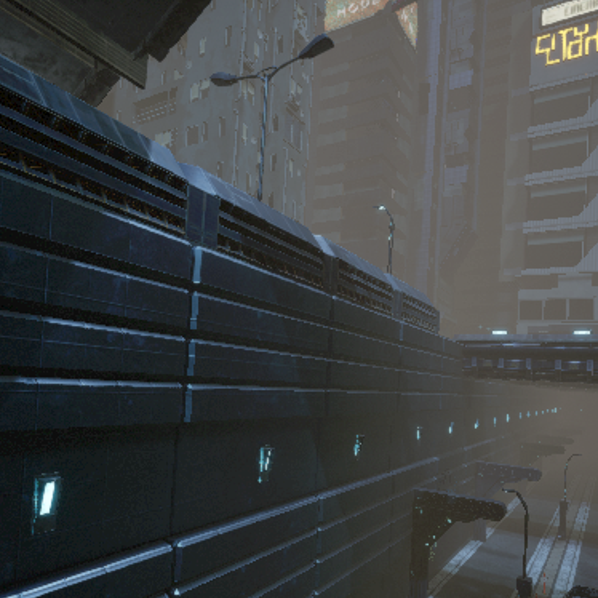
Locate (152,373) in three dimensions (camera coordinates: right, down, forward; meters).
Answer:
(-2.71, 1.40, 9.20)

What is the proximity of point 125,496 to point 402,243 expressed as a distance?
59.2m

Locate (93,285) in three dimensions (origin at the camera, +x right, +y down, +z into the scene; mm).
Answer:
(-3349, -180, 8235)

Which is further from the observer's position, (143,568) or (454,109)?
(454,109)

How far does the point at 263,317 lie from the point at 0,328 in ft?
20.8

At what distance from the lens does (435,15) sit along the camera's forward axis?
70.0 metres

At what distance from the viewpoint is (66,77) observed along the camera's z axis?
1449 centimetres

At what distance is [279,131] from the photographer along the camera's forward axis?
4038 centimetres

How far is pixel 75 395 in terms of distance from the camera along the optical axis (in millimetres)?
7789

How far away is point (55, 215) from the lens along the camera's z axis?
7752 millimetres

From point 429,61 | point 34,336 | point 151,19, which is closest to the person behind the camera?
point 34,336

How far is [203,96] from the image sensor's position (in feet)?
120

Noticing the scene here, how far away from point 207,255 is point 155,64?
36751 millimetres

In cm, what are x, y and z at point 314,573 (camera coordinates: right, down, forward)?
(43, 801, 1400)

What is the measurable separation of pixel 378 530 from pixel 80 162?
15730 millimetres

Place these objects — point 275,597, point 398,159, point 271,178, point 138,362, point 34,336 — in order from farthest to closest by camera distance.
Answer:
point 398,159 > point 271,178 > point 275,597 > point 138,362 > point 34,336

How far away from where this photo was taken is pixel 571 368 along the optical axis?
25.9 metres

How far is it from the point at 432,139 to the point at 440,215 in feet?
29.7

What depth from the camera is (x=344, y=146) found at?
206 ft

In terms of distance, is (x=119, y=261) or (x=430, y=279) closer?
(x=119, y=261)

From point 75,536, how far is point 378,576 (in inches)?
567

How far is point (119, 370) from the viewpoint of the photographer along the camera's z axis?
8549 mm
